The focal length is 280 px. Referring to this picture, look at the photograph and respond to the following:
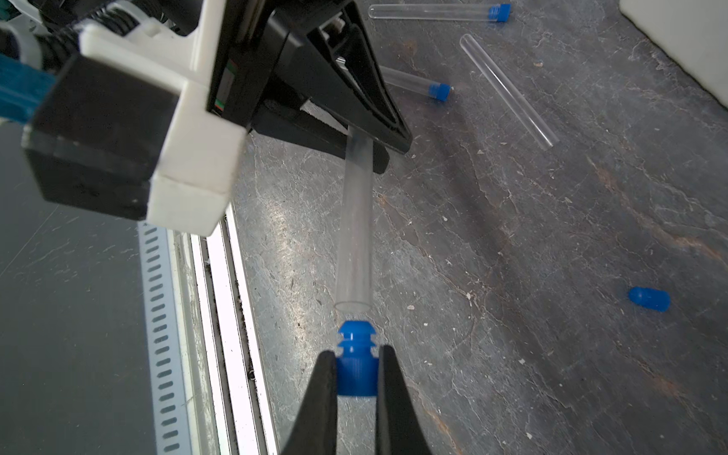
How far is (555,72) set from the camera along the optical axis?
0.996 feet

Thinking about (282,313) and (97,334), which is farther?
(97,334)

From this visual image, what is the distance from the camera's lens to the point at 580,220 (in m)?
0.275

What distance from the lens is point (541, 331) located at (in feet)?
0.865

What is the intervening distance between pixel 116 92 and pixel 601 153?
36.5 centimetres

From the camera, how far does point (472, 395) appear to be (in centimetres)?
26.2

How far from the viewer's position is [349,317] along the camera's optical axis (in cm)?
10.5

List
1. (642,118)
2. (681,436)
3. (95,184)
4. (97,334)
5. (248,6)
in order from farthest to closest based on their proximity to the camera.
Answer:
(97,334), (642,118), (681,436), (248,6), (95,184)

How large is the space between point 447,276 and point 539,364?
100mm

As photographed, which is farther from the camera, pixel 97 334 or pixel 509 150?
pixel 97 334

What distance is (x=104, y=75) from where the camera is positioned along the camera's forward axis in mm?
69

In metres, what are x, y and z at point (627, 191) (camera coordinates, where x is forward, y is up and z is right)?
(0.275, 0.032, 0.243)

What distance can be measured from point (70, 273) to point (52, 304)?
0.039 meters

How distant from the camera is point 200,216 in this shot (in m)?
0.084

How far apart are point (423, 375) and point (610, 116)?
297 millimetres

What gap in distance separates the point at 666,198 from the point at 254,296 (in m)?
0.404

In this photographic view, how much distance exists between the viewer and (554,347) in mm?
260

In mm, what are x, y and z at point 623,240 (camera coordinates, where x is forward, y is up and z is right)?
(268, -10, 232)

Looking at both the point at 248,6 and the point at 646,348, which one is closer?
the point at 248,6

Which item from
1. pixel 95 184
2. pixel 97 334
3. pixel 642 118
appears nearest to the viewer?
pixel 95 184

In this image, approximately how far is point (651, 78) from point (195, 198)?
0.415m

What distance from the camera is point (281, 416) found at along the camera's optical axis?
0.279 m

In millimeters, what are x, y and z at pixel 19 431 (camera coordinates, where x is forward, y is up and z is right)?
(311, -216, -393)
